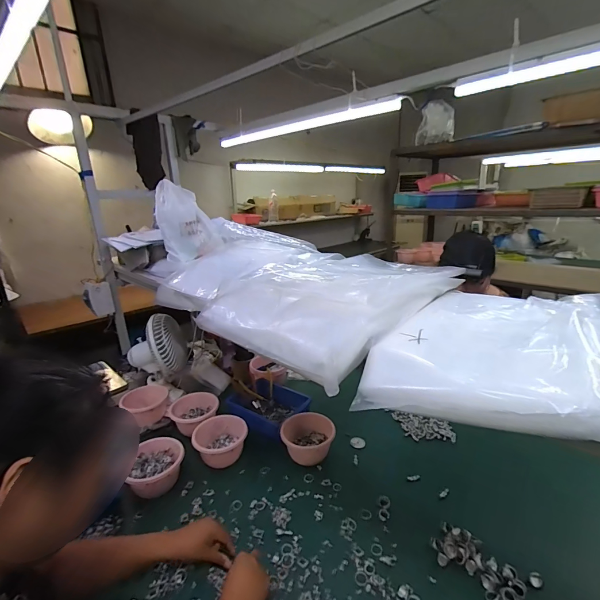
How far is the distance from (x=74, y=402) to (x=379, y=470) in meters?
0.758

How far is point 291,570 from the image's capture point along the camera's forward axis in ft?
2.123

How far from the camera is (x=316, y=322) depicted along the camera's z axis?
0.546 meters

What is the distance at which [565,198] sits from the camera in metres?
1.493

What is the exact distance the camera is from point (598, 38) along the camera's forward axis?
67.0 cm

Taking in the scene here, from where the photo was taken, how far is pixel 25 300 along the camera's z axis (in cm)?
212.5

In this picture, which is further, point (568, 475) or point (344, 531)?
point (568, 475)

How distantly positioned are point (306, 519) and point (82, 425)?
0.566m

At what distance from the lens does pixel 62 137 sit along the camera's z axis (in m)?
2.074

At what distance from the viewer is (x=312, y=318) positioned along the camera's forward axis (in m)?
0.557

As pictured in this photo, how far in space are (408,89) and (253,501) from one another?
1.124 meters

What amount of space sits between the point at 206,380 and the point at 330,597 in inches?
30.95

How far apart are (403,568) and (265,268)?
66.8 centimetres

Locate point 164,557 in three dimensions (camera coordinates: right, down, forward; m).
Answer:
(-0.263, 0.499, 0.641)

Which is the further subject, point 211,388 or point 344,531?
point 211,388

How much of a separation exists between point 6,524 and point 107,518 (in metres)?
0.502

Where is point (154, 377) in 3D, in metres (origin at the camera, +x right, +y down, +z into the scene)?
(-0.508, 0.273, 1.160)

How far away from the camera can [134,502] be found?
0.778 metres

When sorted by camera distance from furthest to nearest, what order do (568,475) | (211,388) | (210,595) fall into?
1. (211,388)
2. (568,475)
3. (210,595)

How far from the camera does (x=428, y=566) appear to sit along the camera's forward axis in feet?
2.118

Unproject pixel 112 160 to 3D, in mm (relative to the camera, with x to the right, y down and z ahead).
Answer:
(-1384, -1031, 2452)

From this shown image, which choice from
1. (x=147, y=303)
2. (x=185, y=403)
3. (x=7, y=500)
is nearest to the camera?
(x=7, y=500)

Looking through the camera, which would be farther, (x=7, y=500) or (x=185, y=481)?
(x=185, y=481)
